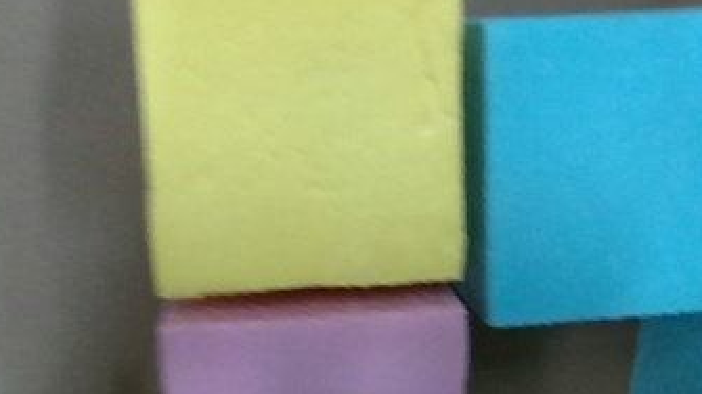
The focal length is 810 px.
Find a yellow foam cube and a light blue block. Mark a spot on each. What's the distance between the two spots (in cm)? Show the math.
Yellow foam cube: at (302, 76), depth ≈ 14.4 cm
Light blue block: at (619, 126), depth ≈ 15.3 cm
Difference in the image plane ≈ 6.0 cm
Depth difference = 15.3 − 14.4 = 0.9 cm
Straight-line distance = √(difference in the image plane² + depth difference²) = √(6.0² + 0.9²) = 6.1 cm
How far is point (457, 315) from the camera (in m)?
0.151
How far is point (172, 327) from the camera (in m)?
0.147
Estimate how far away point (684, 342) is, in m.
0.201
